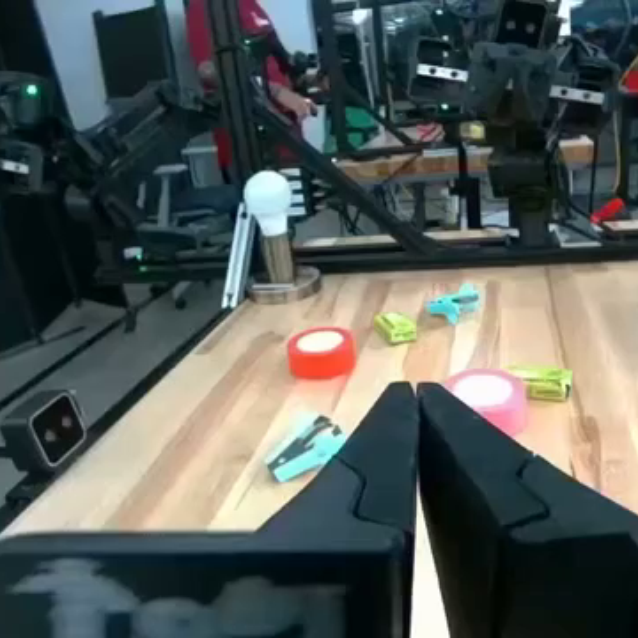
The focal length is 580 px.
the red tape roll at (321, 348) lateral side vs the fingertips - left
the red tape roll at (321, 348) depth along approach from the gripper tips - 15.1 in
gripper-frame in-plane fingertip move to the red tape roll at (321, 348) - 2.2 in to the left, 6.0 in down
